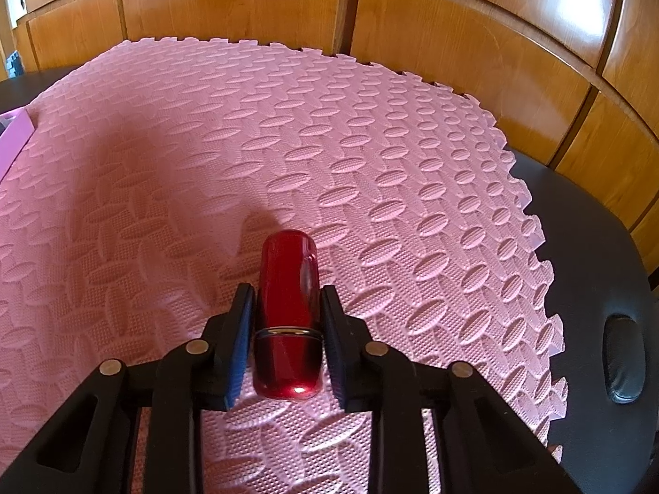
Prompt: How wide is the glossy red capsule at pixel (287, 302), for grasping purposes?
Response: about 2.5 cm

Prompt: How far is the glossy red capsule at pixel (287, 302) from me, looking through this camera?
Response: about 10.4 cm

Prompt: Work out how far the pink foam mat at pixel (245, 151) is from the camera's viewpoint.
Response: about 19.6 cm

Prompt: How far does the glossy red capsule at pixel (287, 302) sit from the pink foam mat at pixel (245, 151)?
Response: about 12.3 cm

